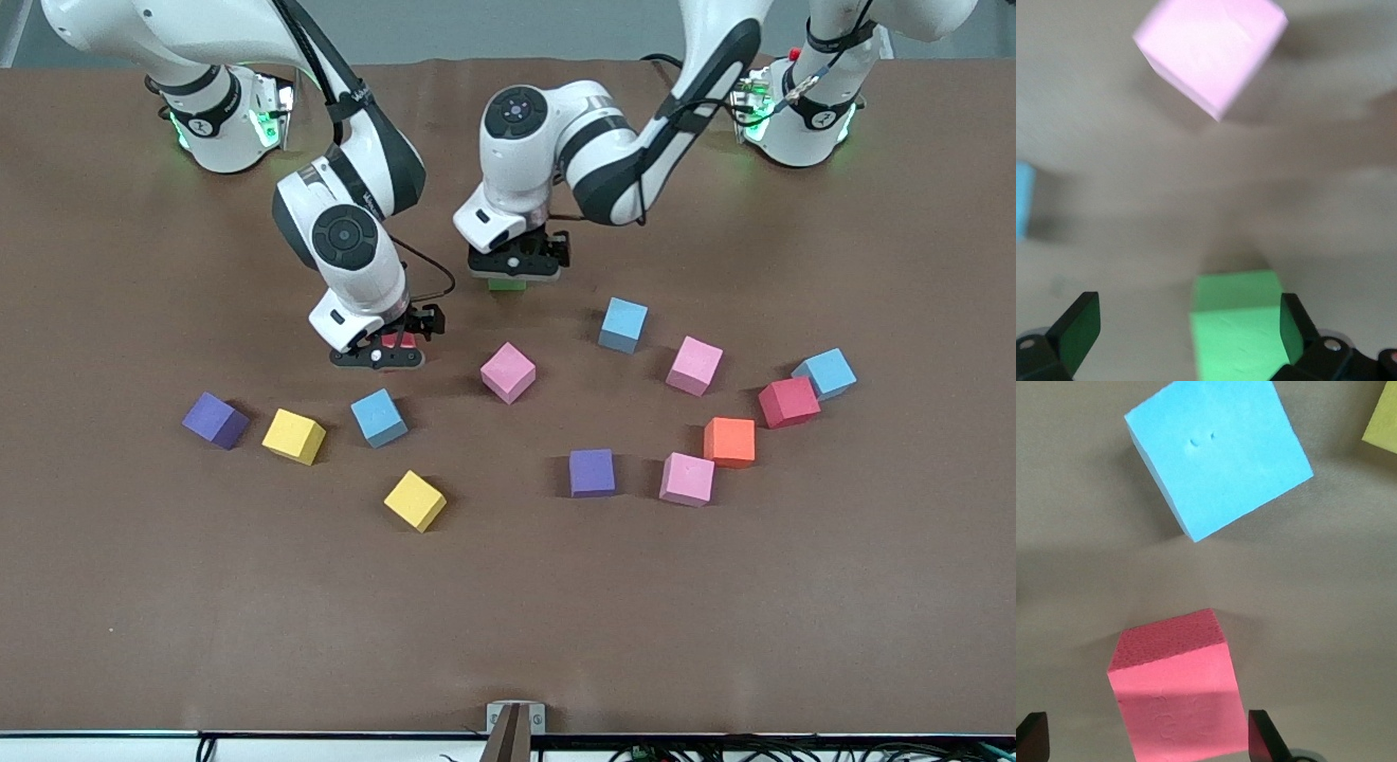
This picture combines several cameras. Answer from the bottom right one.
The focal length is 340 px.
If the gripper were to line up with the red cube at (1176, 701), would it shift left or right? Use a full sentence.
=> Relative to the gripper, the red cube at (1176, 701) is on the right.
